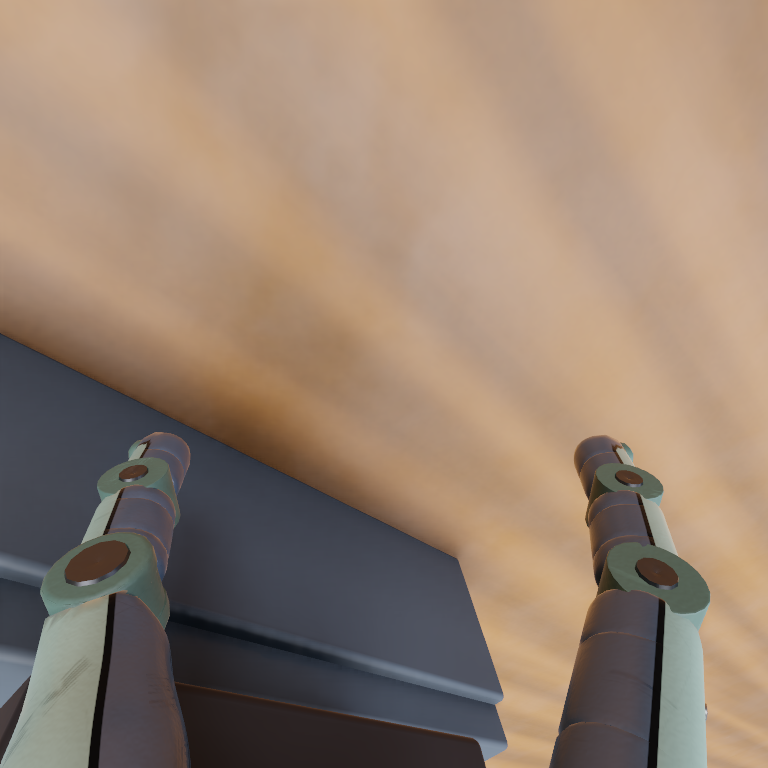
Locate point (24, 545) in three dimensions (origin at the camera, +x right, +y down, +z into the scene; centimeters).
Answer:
(-7.2, 3.2, 8.4)

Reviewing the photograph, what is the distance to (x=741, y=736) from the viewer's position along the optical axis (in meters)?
0.486

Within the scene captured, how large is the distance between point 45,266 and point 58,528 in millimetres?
66

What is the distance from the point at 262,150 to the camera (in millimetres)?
101

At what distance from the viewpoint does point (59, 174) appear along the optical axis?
0.098 m

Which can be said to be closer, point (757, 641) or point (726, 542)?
point (726, 542)

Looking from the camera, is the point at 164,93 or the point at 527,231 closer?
the point at 164,93

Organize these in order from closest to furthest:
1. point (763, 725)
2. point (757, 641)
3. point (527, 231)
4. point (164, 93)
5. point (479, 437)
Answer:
point (164, 93), point (527, 231), point (479, 437), point (757, 641), point (763, 725)

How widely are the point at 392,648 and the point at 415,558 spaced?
4.7cm

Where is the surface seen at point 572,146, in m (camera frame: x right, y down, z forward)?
(0.050, -0.063, 0.112)

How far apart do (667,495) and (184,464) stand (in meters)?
0.218

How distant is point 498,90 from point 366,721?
0.460 ft

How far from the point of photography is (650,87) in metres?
0.107

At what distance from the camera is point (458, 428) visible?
16.0cm

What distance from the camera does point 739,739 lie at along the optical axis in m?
0.492

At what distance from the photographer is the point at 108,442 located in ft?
0.373

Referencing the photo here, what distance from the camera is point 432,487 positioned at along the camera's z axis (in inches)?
6.91

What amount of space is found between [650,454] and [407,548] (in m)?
0.115

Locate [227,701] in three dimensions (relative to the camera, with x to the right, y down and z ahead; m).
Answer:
(-0.024, 0.048, 0.064)

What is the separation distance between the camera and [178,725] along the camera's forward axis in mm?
42

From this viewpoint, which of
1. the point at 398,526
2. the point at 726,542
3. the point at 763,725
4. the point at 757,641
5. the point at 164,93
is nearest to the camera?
the point at 164,93

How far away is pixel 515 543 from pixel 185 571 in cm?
15.7
